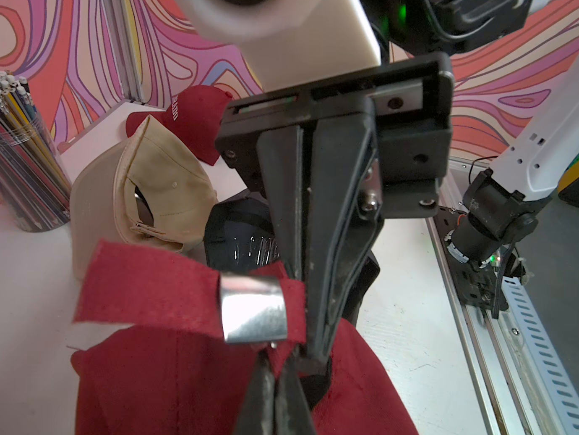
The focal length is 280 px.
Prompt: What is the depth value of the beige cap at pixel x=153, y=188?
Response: 0.420 metres.

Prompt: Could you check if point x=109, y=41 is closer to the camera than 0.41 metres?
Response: no

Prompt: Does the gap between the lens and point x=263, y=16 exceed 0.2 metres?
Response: no

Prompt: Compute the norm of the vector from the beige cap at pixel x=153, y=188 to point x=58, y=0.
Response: I'd say 0.393 metres.

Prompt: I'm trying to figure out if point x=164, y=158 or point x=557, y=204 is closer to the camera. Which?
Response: Point x=164, y=158 is closer to the camera.

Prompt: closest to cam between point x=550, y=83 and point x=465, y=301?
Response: Point x=465, y=301 is nearer the lens.

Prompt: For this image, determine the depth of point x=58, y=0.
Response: 0.472 metres from the camera.

